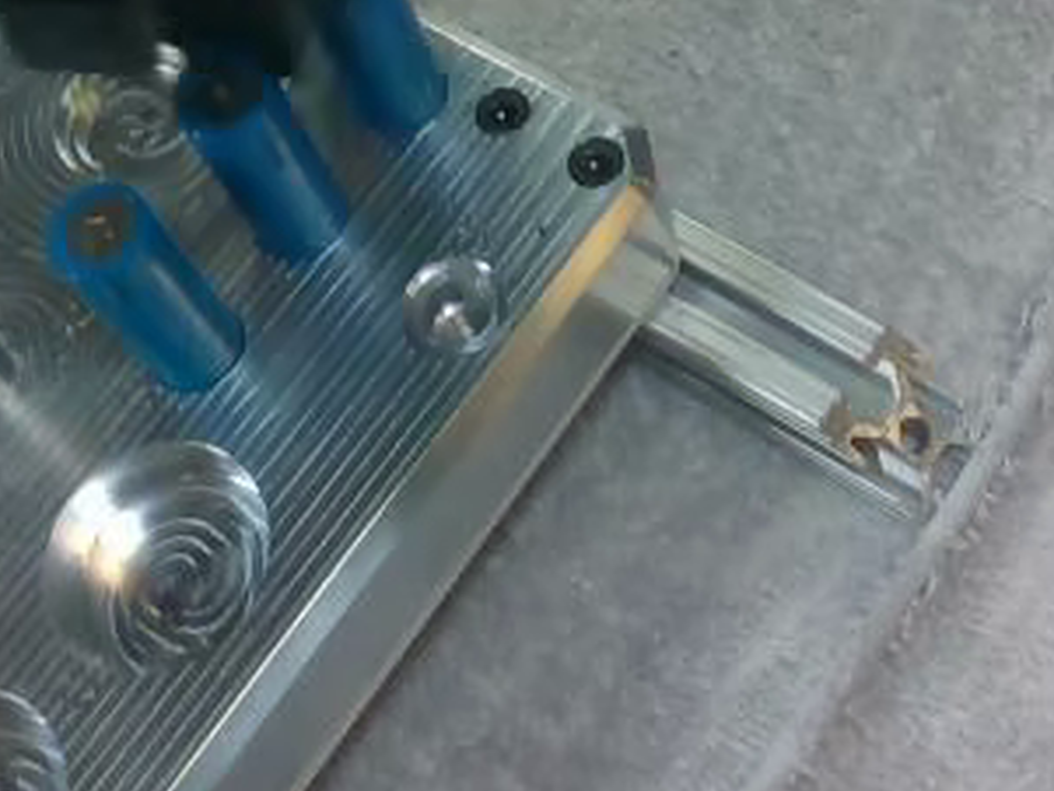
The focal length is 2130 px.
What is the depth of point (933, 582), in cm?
39.3
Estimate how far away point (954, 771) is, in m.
0.375
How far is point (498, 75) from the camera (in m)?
0.404
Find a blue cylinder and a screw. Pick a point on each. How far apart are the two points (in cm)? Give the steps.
Blue cylinder: at (113, 246), depth ≈ 34.6 cm
Screw: at (502, 110), depth ≈ 39.9 cm
Difference in the image plane ≈ 6.7 cm
Depth difference = 39.9 - 34.6 = 5.3 cm
Total distance = sqrt(difference in the image plane^2 + depth difference^2) = sqrt(6.7^2 + 5.3^2) = 8.5 cm
